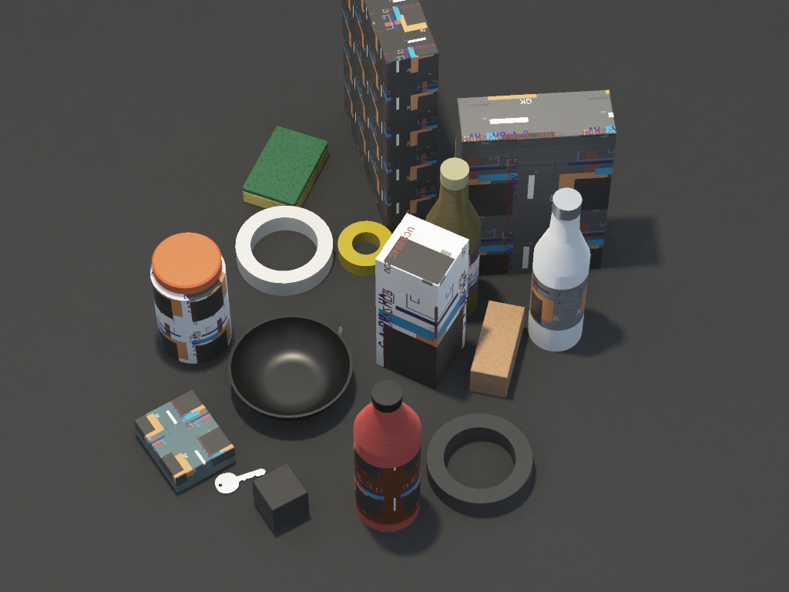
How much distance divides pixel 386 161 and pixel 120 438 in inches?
16.40

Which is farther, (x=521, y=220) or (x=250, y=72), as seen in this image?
(x=250, y=72)

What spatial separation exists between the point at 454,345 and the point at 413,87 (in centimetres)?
28.6

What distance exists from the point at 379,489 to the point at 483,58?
2.214ft

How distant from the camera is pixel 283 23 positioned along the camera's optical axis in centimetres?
282.0

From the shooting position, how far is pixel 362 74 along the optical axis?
2.552m

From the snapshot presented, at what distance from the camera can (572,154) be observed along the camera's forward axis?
243.1 centimetres

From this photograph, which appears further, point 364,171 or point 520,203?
point 364,171

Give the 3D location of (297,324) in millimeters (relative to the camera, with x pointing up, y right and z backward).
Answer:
(-31, -106, -2518)

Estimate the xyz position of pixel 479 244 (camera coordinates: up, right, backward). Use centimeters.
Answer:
(5.5, 9.2, -247.9)

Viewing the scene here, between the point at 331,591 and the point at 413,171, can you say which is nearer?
the point at 331,591

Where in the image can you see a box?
(393, 102)

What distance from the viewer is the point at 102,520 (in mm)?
2406

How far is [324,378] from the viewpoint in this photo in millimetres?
2506

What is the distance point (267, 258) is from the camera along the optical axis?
2.608m

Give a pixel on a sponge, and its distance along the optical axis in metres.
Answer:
(285, 169), 2.650 metres

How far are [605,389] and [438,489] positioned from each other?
0.750ft

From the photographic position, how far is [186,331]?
8.096ft

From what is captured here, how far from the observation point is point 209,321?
2464 millimetres
